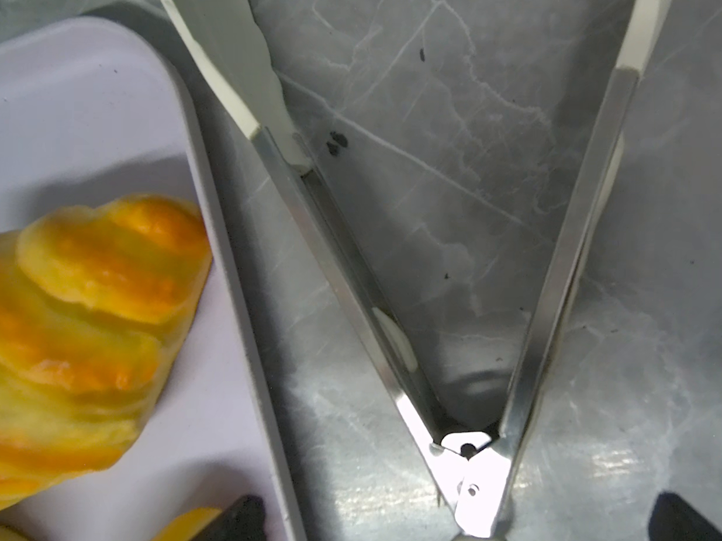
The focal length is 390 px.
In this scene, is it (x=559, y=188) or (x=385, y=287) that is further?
(x=385, y=287)

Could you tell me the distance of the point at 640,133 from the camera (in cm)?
11.2

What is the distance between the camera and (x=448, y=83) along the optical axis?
0.435 feet

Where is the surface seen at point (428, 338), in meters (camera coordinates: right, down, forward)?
(0.025, 0.023, 0.139)

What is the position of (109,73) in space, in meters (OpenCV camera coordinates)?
(-0.087, -0.066, 0.172)

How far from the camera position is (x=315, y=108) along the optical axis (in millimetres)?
149

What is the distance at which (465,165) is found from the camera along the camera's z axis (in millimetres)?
132

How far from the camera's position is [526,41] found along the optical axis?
12.3 cm

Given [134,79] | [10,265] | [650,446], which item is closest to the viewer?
[650,446]

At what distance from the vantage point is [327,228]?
0.130 m

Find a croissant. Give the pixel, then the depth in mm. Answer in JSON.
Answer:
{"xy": [38, 346], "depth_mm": 136}

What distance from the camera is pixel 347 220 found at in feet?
0.483

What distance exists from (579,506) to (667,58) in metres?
0.145

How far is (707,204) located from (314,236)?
4.92 inches

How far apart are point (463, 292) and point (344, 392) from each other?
0.187 feet

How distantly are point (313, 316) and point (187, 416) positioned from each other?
0.207ft

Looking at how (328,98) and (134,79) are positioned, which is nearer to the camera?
(328,98)

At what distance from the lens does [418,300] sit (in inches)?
5.51
